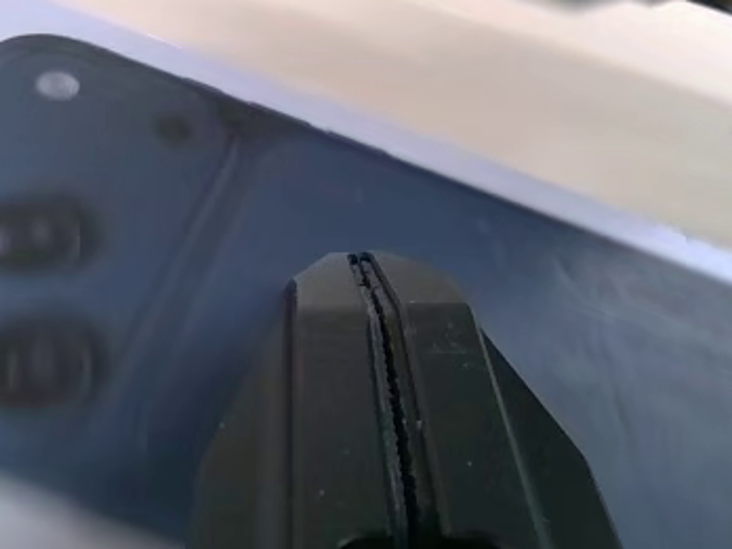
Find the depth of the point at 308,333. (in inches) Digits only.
3.0
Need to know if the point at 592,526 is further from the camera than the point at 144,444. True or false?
False.
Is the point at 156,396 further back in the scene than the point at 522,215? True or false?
False.
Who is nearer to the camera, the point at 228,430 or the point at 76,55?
point at 228,430
